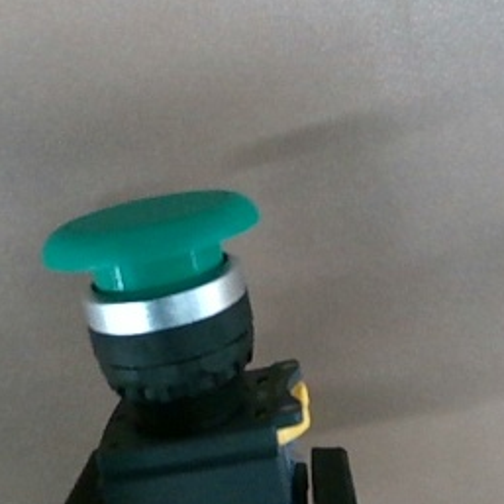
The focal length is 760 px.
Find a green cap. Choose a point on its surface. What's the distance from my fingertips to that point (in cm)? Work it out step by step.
Where the fingertips would meet: at (217, 487), depth ≈ 16.4 cm
Green cap: at (150, 234), depth ≈ 13.4 cm
Forward = object depth − fingertip depth = 13.4 − 16.4 = -3.0 cm
Right of the fingertips ≈ -1.0 cm
Down from the fingertips ≈ -5.6 cm
Straight-line distance = √(forward² + right² + down²) = √((-3.0)² + (-1.0)² + (-5.6)²) = 6.4 cm
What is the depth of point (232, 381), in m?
0.142
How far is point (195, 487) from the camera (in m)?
0.133
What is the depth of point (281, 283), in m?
0.188
